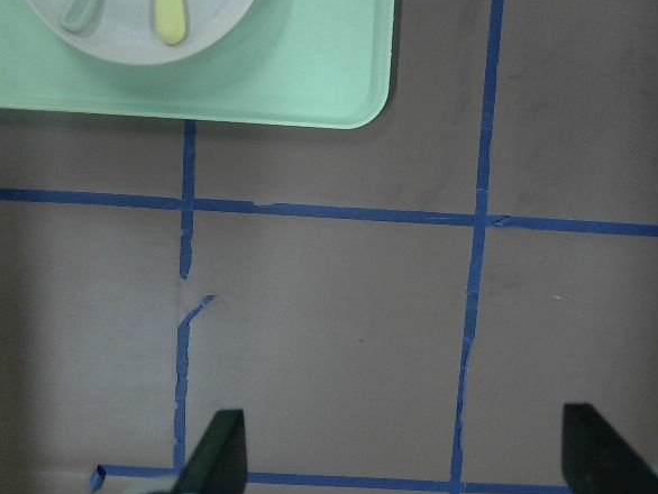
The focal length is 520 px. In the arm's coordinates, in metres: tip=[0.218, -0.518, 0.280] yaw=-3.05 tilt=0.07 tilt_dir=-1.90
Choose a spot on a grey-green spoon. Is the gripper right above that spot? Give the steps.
Grey-green spoon: at (79, 15)
Where the gripper would land: (369, 287)
Error right in the image: about -0.223 m
Error up in the image: about 0.223 m
Image right, in the arm's axes = (cos(yaw), sin(yaw)) = (cos(-3.05), sin(-3.05)) = (-0.996, -0.091)
Image up, in the arm's axes = (-sin(yaw), cos(yaw)) = (0.091, -0.996)
Move = error right * image right + error up * image up = -0.223 * (-0.996, -0.091) + 0.223 * (0.091, -0.996) = (0.242, -0.202) m
Target = tip + move = (0.218, -0.518) + (0.242, -0.202) = (0.460, -0.720) m
Length of the move = sqrt(0.242^2 + (-0.202)^2) = 0.315 m
Lined up (within 0.02 m)? 0.315 >= 0.02, so no
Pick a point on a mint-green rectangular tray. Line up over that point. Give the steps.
Mint-green rectangular tray: at (305, 61)
Where the gripper would land: (369, 287)
Error right in the image: about -0.046 m
Error up in the image: about 0.184 m
Image right, in the arm's axes = (cos(yaw), sin(yaw)) = (cos(-3.05), sin(-3.05)) = (-0.996, -0.091)
Image up, in the arm's axes = (-sin(yaw), cos(yaw)) = (0.091, -0.996)
Move = error right * image right + error up * image up = -0.046 * (-0.996, -0.091) + 0.184 * (0.091, -0.996) = (0.063, -0.179) m
Target = tip + move = (0.218, -0.518) + (0.063, -0.179) = (0.281, -0.697) m
Length of the move = sqrt(0.063^2 + (-0.179)^2) = 0.190 m
Already lined up (within 0.02 m)? 0.190 >= 0.02, so no
